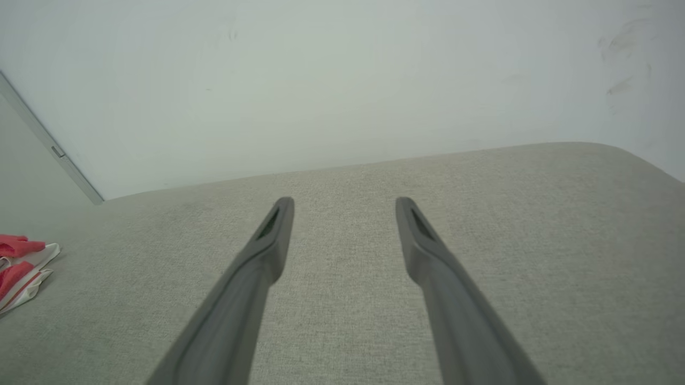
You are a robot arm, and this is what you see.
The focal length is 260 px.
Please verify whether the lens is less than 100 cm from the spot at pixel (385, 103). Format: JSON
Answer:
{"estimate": true}
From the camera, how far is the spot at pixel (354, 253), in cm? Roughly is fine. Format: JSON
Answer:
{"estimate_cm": 28}
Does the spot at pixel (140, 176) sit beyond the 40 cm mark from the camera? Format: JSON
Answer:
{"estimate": true}
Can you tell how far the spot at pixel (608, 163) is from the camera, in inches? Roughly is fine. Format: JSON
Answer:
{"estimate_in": 14}
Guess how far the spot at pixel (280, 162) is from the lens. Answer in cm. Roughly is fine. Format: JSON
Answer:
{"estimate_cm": 68}
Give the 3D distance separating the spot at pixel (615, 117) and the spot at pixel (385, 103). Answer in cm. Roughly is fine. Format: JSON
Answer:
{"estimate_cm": 49}
